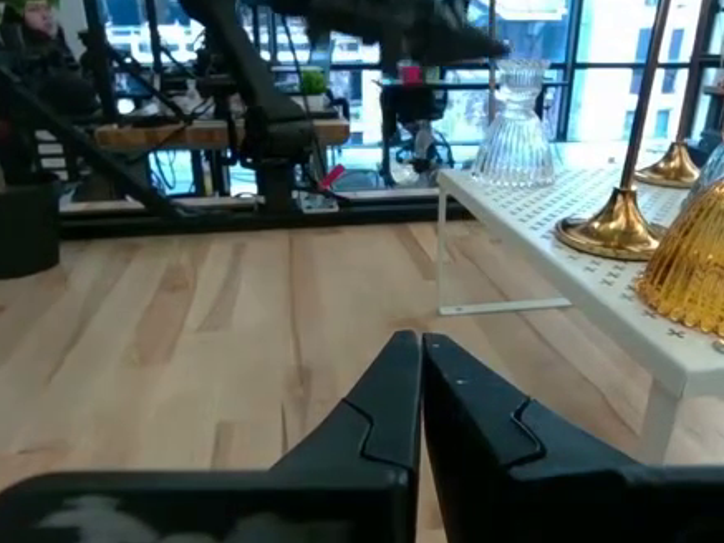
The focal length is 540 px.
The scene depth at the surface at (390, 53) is 49.2cm.
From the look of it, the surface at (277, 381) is 41.1cm from the camera.
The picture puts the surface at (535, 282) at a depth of 57.3cm.
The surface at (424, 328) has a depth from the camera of 48.3cm.
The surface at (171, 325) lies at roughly 49.7cm from the camera.
